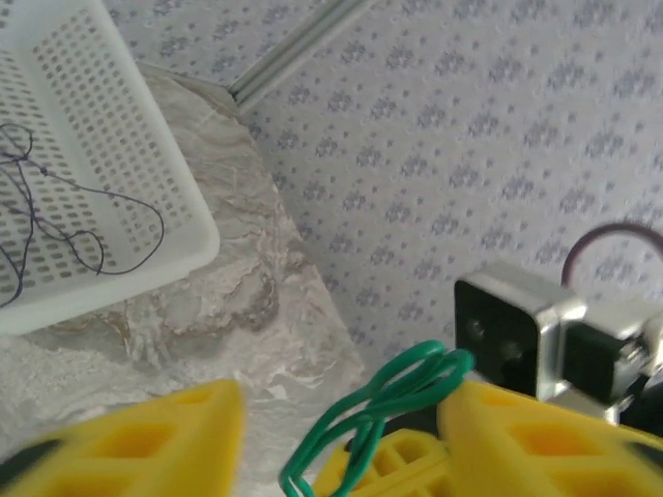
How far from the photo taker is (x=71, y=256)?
38.0cm

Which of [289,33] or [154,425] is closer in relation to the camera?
[154,425]

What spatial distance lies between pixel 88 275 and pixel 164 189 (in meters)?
0.109

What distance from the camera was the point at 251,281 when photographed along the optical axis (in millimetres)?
581

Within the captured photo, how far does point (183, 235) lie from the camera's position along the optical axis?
0.406 m

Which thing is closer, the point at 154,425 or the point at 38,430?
the point at 154,425

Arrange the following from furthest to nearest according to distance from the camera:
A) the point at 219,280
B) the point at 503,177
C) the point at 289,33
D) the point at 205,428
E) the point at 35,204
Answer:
1. the point at 289,33
2. the point at 503,177
3. the point at 219,280
4. the point at 35,204
5. the point at 205,428

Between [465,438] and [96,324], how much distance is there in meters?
0.393

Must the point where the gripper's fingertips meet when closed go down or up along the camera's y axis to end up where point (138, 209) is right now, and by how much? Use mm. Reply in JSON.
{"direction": "up", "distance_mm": 76}

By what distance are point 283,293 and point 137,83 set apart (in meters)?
0.346

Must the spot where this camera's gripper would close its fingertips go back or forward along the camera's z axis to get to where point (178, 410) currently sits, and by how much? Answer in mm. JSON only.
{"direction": "back", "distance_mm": 18}

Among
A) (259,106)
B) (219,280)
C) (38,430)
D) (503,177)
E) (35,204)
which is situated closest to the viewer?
(38,430)

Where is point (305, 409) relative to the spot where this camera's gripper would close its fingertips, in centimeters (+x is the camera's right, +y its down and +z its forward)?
(-4.5, 18.5, 46.4)

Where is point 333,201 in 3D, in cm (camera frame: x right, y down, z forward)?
(-0.7, -9.2, 78.5)

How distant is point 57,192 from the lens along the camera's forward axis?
0.394 meters

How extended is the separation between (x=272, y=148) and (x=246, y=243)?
11.46 inches

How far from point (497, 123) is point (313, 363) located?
0.474 m

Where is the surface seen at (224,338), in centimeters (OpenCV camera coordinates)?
(-13.7, 10.9, 49.6)

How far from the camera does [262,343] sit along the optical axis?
546 millimetres

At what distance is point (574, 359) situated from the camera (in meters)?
0.132

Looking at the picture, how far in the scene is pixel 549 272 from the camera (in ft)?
2.120

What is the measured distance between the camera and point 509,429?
0.068m

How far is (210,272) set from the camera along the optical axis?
525 mm

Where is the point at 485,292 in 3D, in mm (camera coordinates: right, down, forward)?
(55, 16, 150)

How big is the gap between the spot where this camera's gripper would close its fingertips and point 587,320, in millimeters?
92

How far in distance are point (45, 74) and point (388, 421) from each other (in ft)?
1.625

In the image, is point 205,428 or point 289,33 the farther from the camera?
point 289,33
